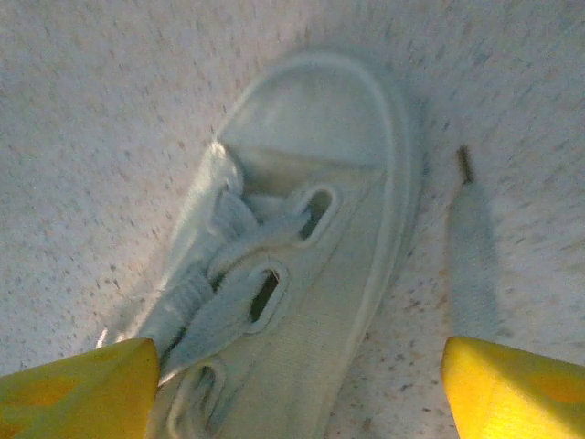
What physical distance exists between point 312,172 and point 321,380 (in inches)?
2.77

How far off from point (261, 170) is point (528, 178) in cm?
11.0

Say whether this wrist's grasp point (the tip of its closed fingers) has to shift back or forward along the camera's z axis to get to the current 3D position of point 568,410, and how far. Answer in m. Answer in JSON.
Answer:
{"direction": "back", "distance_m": 0.035}

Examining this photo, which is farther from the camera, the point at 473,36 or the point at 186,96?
the point at 186,96

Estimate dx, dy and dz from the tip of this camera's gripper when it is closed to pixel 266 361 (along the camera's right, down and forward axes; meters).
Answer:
(-0.010, 0.010, 0.021)

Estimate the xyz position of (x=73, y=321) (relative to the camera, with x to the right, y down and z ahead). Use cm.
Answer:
(-13.7, 6.1, 22.1)

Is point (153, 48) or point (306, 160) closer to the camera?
point (306, 160)

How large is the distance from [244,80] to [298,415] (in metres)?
0.166

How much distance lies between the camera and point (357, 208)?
0.120 m

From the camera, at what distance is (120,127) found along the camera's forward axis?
22.4cm

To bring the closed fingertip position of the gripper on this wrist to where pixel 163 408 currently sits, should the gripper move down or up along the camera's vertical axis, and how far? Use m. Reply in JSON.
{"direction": "down", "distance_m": 0.018}

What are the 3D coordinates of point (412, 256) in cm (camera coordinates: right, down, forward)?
(5.3, 1.5, 15.8)

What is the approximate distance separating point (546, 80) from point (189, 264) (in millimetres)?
161

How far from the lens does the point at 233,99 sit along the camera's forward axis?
19.8cm

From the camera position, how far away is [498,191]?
149mm

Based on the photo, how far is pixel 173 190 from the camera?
205 millimetres

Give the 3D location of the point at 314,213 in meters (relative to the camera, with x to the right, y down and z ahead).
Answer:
(0.007, -0.003, 0.120)

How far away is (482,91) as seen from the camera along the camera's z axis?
155mm

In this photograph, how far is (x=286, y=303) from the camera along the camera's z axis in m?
0.114

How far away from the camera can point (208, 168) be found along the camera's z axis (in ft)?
0.472

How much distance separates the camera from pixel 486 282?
147 millimetres

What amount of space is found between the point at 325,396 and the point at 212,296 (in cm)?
5.3

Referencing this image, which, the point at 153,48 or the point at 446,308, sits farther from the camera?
the point at 153,48

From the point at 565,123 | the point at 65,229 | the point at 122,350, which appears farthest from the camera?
the point at 65,229

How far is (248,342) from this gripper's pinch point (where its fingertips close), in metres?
0.024

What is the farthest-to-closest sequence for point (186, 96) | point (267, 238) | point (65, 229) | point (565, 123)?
point (65, 229) → point (186, 96) → point (565, 123) → point (267, 238)

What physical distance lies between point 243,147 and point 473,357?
10.0 centimetres
